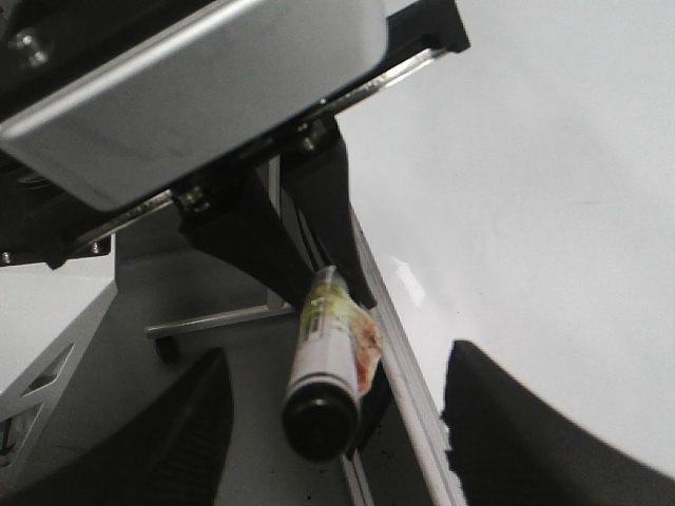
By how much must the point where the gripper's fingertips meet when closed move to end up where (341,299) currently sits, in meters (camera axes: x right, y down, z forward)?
(-0.001, -0.014, 0.038)

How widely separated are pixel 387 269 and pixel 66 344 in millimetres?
306

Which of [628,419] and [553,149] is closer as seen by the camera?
[628,419]

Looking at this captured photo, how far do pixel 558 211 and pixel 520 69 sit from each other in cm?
11.4

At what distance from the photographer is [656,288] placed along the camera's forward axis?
10.18 inches

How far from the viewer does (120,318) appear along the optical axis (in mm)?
1309

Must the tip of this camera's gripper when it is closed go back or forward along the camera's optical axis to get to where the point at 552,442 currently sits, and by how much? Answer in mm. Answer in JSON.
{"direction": "back", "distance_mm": 43}

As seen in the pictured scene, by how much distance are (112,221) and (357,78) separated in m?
0.118

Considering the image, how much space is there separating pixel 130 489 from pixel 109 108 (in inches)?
1.99

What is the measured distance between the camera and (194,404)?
87mm

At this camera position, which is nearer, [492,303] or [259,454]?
[492,303]

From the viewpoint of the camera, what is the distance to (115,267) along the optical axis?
1.515 feet

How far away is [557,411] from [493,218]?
24.7cm

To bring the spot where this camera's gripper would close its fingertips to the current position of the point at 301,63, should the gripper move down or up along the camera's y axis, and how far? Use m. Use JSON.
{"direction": "up", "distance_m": 0.059}

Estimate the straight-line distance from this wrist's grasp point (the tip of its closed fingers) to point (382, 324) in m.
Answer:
0.209

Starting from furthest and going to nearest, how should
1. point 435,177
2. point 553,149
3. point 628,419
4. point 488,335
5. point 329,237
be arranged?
point 435,177 > point 553,149 > point 488,335 > point 628,419 > point 329,237

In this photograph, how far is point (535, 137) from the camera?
12.85 inches

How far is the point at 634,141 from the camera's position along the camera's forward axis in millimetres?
293

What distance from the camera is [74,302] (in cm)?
45.0

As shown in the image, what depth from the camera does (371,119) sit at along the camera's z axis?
0.409m

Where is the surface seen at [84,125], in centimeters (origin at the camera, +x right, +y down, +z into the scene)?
(-3.7, -1.7, 7.5)

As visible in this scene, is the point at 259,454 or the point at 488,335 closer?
the point at 488,335

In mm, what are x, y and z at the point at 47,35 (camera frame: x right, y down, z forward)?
(-43, -30, 76)

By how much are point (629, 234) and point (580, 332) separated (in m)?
0.059

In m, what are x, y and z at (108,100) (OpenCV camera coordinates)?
(-0.032, -0.020, 0.072)

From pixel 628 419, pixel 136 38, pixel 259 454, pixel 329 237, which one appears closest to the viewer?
pixel 136 38

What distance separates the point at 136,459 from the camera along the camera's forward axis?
0.236 feet
